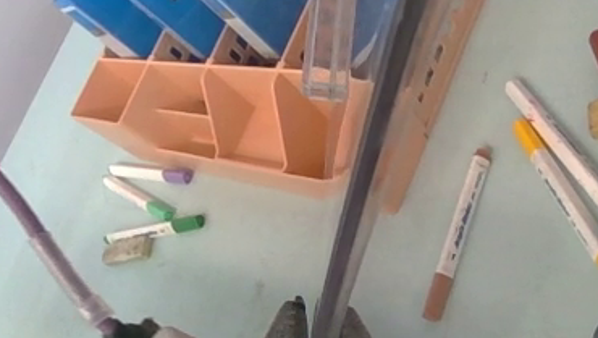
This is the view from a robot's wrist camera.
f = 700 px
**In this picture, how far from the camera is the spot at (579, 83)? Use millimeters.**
468 mm

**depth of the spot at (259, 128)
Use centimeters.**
60.0 cm

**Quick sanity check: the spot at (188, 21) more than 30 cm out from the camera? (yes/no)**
yes

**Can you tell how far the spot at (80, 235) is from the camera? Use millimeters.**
729 mm

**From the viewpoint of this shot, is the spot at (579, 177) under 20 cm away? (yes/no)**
no

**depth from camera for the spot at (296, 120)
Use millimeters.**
534 mm

